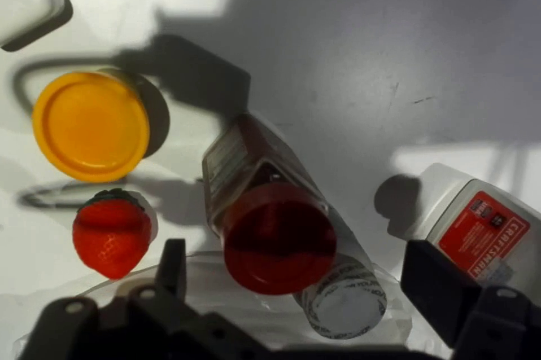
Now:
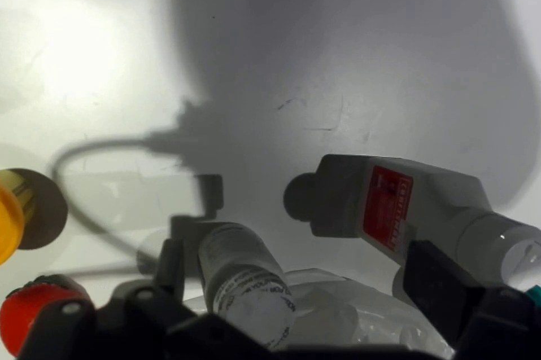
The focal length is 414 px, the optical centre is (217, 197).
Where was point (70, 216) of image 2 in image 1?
[168, 140]
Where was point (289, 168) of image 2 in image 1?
[396, 163]
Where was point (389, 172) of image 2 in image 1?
[500, 206]
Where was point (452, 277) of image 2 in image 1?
on the gripper
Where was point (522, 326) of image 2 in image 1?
on the gripper
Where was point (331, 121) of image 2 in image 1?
[458, 131]
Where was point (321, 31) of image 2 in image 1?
[497, 37]
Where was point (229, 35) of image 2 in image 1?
[407, 8]
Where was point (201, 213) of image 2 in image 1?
hidden
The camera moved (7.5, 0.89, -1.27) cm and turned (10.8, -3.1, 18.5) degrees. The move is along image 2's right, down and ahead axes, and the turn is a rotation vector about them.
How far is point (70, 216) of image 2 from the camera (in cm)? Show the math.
Same point in image 1: (168, 140)
Lens distortion: small
Corrected for the turn = (168, 140) rotated by (-10.8, 3.1, -18.5) degrees = (188, 232)
Parallax in x = 188 - 70 = 118 px
Pixels from centre = 188 - 217 = -29 px
Depth = (focal length * move right - pixels from centre * move ahead) / parallax = (414 * 7.5 - (-29) * (-1.27)) / 118 = (3105 - 36.83) / 118 = 3068.17 / 118 = 26.0 cm
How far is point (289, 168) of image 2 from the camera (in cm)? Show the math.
Same point in image 1: (396, 163)
Lens distortion: small
Corrected for the turn = (396, 163) rotated by (-10.8, 3.1, -18.5) degrees = (413, 180)
Parallax in x = 413 - 289 = 124 px
Pixels from centre = 413 - 217 = 196 px
Depth = (focal length * move right - pixels from centre * move ahead) / parallax = (414 * 7.5 - 196 * (-1.27)) / 124 = (3105 - (-248.92)) / 124 = 3353.92 / 124 = 27.0 cm
